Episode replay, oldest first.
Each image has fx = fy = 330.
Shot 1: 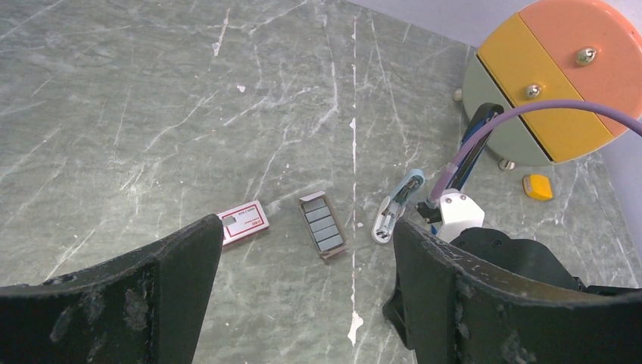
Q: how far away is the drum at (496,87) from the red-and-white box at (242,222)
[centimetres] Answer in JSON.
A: {"result_cm": 44.9}
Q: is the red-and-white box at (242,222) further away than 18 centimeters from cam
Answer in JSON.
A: {"result": true}
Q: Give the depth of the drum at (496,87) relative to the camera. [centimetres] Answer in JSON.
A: {"result_cm": 52.5}
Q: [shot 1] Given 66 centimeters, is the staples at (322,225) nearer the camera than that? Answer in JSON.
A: {"result": true}
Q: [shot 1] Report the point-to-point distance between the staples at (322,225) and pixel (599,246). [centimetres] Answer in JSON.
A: {"result_cm": 54.9}
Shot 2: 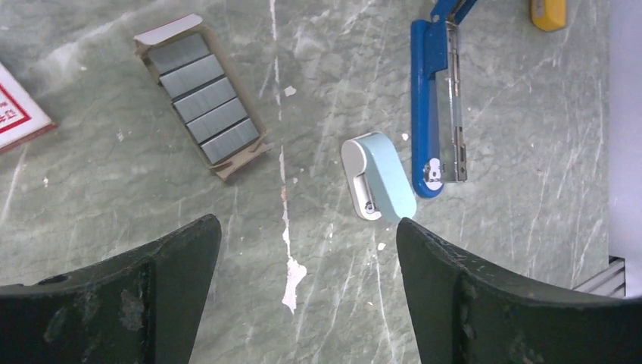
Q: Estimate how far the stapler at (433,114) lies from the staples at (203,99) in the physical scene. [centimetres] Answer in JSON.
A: {"result_cm": 19.1}
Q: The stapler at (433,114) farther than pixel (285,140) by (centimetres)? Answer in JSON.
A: {"result_cm": 6.2}
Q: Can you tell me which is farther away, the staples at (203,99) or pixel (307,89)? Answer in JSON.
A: {"result": "pixel (307,89)"}
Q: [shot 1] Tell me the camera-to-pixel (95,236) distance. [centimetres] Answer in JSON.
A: {"result_cm": 34.4}
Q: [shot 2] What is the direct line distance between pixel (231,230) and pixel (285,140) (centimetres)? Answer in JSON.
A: {"result_cm": 6.9}
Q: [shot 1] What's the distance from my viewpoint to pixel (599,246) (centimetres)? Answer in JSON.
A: {"result_cm": 60.1}
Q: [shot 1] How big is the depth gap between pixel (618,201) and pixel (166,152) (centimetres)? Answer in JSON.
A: {"result_cm": 27.3}
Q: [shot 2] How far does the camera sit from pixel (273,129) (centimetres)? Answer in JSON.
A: {"result_cm": 21.5}
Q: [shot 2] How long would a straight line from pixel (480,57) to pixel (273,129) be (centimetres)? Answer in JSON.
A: {"result_cm": 25.0}
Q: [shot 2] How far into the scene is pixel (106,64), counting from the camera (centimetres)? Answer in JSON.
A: {"result_cm": 16.5}
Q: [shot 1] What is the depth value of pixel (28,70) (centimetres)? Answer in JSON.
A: {"result_cm": 38.7}
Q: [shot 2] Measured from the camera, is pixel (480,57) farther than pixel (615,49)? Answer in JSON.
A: {"result": false}
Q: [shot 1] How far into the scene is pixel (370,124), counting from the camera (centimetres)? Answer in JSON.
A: {"result_cm": 53.1}
